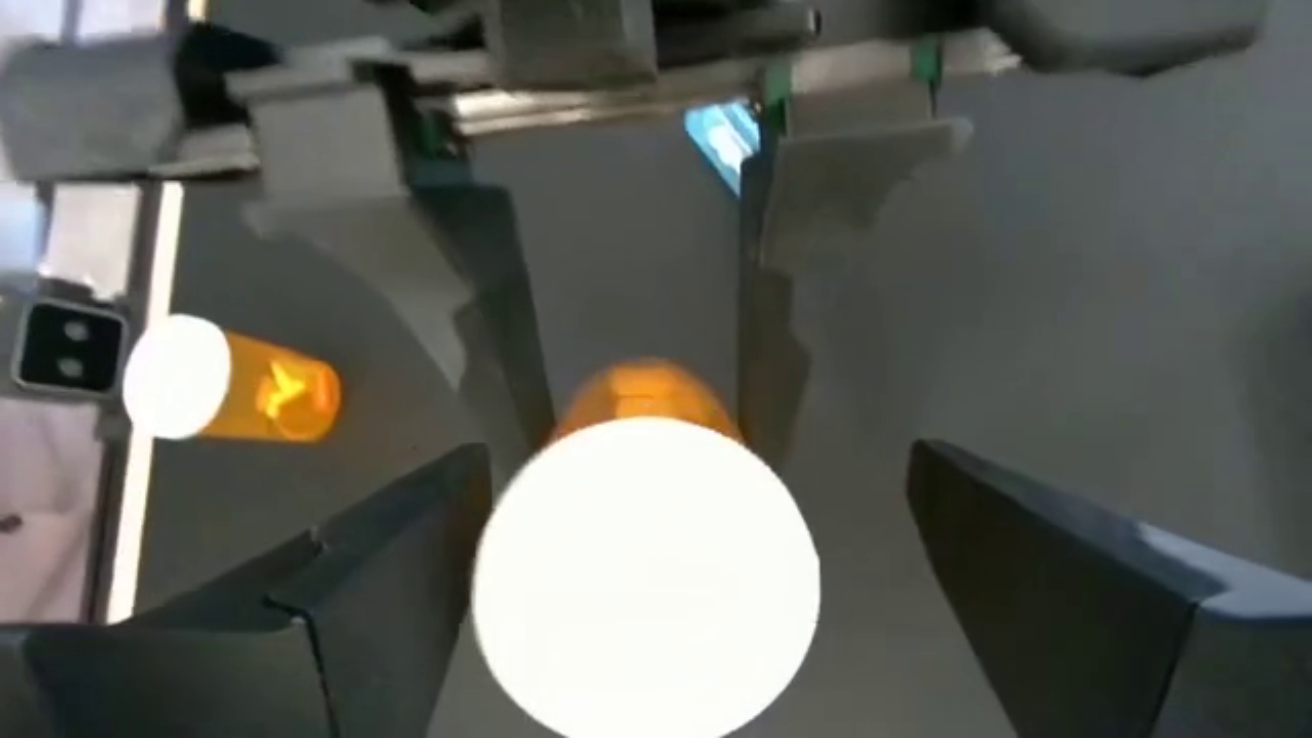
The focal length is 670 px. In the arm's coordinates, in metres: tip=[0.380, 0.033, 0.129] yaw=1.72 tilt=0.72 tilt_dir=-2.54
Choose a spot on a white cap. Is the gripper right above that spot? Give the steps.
White cap: at (646, 575)
Going straight down, the gripper lands at: (715, 474)
Error right in the image ≈ -0.001 m
Error up in the image ≈ -0.015 m
Image right, in the arm's axes = (cos(yaw), sin(yaw)) = (cos(1.72), sin(1.72)) = (-0.149, 0.989)
Image up, in the arm's axes = (-sin(yaw), cos(yaw)) = (-0.989, -0.149)
Move = error right × image right + error up × image up = -0.001 × (-0.149, 0.989) + (-0.015) × (-0.989, -0.149) = (0.015, 0.001) m
Target = tip + move = (0.380, 0.033) + (0.015, 0.001) = (0.395, 0.034) m
Length of the move = √(0.015² + 0.001²) = 0.015 m
Lined up (within 0.02 m)? 0.015 < 0.02, so yes
